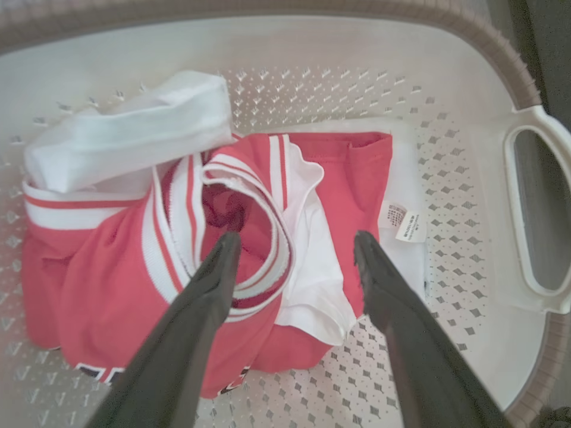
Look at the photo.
Report the point-to-point distance between the basket seen at <498, 54> and the white panel seen at <308, 279>. In cm, please.
Answer: 18.0 cm
Please compute the straight-line distance between point <301, 397> and the jersey seen at <105, 267>. In cm, please.
Answer: 15.6 cm
If I'm looking through this camera, how far away is the jersey seen at <105, 267>? In cm, please.
Answer: 13.4 cm
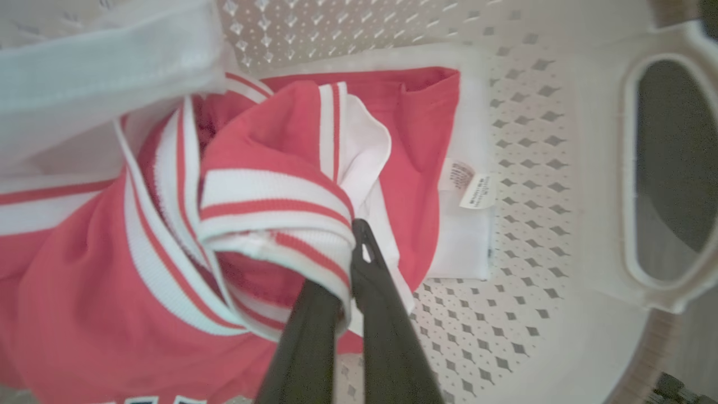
Report the point-to-point distance between point <503, 327> and the label seen at <477, 192>. In cm, please.
Answer: 9.1 cm
Please compute the straight-line distance between point <420, 299> and point <527, 347>. In cm, please.
Answer: 8.1 cm
If I'm looking through this camera, how far away is the label seen at <477, 192>? In cm, please.
Answer: 18.6 cm
